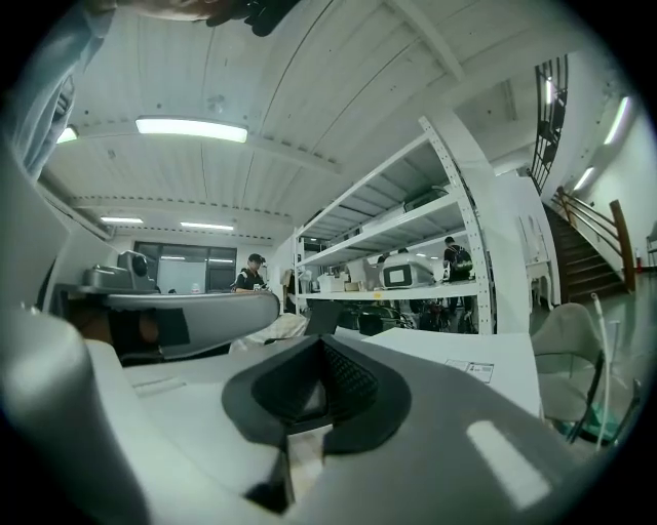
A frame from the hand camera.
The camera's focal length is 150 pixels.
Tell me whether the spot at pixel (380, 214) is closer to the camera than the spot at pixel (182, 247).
yes
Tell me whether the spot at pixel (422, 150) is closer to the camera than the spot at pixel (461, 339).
no
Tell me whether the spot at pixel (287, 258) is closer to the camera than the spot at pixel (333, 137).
no
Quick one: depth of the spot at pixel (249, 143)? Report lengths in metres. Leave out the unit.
1.43
